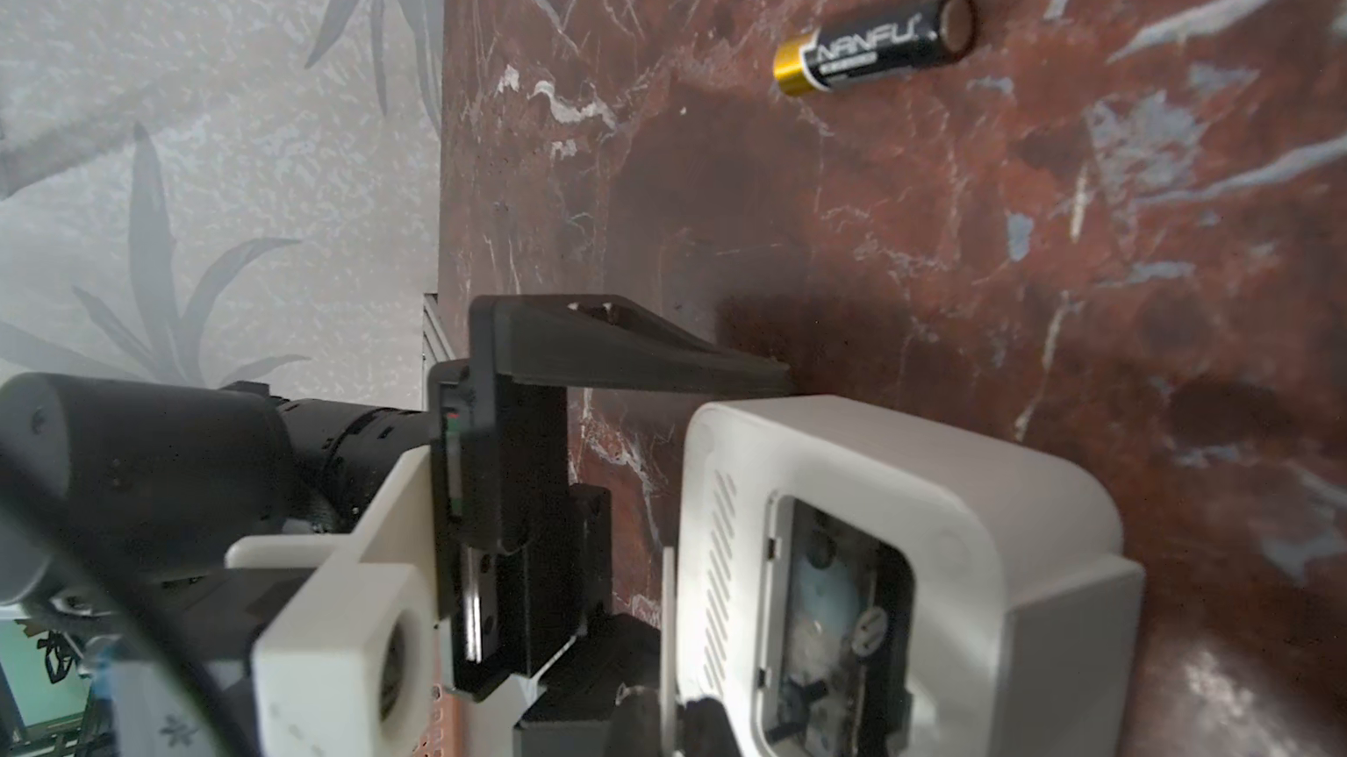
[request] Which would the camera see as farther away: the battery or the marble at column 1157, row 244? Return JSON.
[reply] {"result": "battery"}
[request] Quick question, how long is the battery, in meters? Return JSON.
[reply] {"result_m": 0.049}
